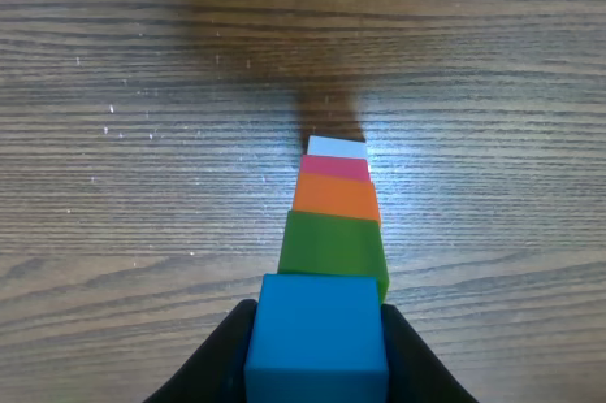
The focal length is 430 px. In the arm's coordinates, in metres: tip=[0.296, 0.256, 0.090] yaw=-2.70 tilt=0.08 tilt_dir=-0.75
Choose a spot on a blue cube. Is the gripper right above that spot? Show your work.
Blue cube: at (316, 343)
Where the gripper would land: (315, 324)
Offset right in the image ~ 0.000 m
Offset up in the image ~ 0.012 m, ignoring height (the point only appears below the landing spot because of the viewpoint)
Image right, in the arm's axes = (cos(yaw), sin(yaw)) = (cos(-2.70), sin(-2.70)) = (-0.904, -0.427)
Image up, in the arm's axes = (-sin(yaw), cos(yaw)) = (0.427, -0.904)
Move = offset right * image right + offset up * image up = 0.000 * (-0.904, -0.427) + 0.012 * (0.427, -0.904) = (0.005, -0.011) m
Target = tip + move = (0.296, 0.256) + (0.005, -0.011) = (0.301, 0.245) m
Length of the move = sqrt(0.005**2 + (-0.011)**2) = 0.012 m
Lined up (within 0.02 m)? 0.012 < 0.02, so yes
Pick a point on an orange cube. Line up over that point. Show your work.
Orange cube: at (336, 195)
Where the gripper would land: (315, 324)
Offset right in the image ~ 0.004 m
Offset up in the image ~ 0.016 m
Image right, in the arm's axes = (cos(yaw), sin(yaw)) = (cos(-2.70), sin(-2.70)) = (-0.904, -0.427)
Image up, in the arm's axes = (-sin(yaw), cos(yaw)) = (0.427, -0.904)
Move = offset right * image right + offset up * image up = 0.004 * (-0.904, -0.427) + 0.016 * (0.427, -0.904) = (0.003, -0.016) m
Target = tip + move = (0.296, 0.256) + (0.003, -0.016) = (0.299, 0.240) m
Length of the move = sqrt(0.003**2 + (-0.016)**2) = 0.016 m
Lined up to begin with (within 0.02 m)? 0.016 < 0.02, so yes
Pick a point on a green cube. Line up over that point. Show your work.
Green cube: at (333, 243)
Where the gripper would land: (315, 324)
Offset right in the image ~ 0.003 m
Offset up in the image ~ 0.014 m
Image right, in the arm's axes = (cos(yaw), sin(yaw)) = (cos(-2.70), sin(-2.70)) = (-0.904, -0.427)
Image up, in the arm's axes = (-sin(yaw), cos(yaw)) = (0.427, -0.904)
Move = offset right * image right + offset up * image up = 0.003 * (-0.904, -0.427) + 0.014 * (0.427, -0.904) = (0.003, -0.014) m
Target = tip + move = (0.296, 0.256) + (0.003, -0.014) = (0.299, 0.242) m
Length of the move = sqrt(0.003**2 + (-0.014)**2) = 0.014 m
Lined up to begin with (within 0.02 m)? 0.014 < 0.02, so yes
